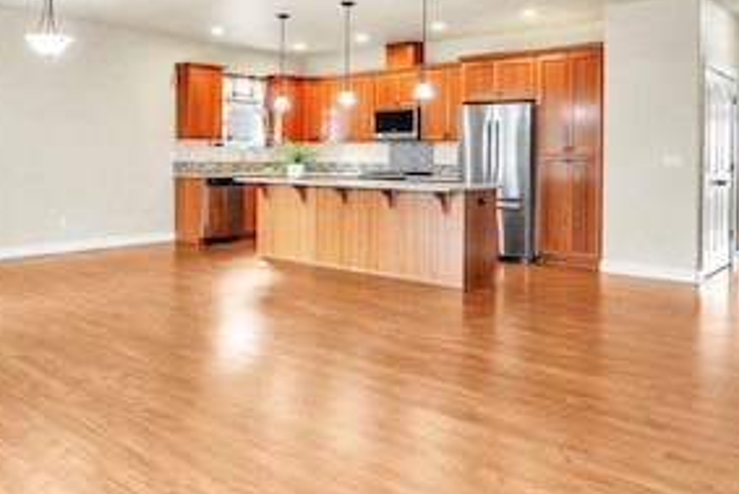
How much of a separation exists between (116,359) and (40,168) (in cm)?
461

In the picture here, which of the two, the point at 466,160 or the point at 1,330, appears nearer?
the point at 1,330

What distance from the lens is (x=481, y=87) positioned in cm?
803

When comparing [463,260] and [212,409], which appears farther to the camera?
[463,260]

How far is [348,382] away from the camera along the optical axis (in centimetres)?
350

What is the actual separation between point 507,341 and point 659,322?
1.30m

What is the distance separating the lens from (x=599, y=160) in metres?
7.30

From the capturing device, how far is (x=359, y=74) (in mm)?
9210

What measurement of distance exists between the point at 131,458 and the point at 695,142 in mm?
5720

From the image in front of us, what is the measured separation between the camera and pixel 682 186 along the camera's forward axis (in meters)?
6.54

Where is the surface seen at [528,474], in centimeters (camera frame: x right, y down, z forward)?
(56, 79, 261)

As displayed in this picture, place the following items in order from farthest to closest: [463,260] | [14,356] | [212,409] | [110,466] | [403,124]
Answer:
1. [403,124]
2. [463,260]
3. [14,356]
4. [212,409]
5. [110,466]

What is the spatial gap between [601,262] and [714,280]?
993 millimetres

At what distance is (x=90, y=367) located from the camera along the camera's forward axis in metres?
3.63

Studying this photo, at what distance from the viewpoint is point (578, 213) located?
747 cm

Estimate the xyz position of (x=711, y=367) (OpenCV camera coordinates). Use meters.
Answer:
(1.85, 0.62, 3.97)

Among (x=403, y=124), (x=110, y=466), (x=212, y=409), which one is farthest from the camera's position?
(x=403, y=124)

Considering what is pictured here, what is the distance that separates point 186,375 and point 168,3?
14.8 feet

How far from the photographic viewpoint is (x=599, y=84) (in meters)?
7.23

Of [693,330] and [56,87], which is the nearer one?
[693,330]

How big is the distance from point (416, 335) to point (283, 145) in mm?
6215

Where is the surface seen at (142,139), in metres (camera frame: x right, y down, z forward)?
(-2.98, -1.42, 8.44)

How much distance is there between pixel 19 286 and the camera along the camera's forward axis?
572 centimetres
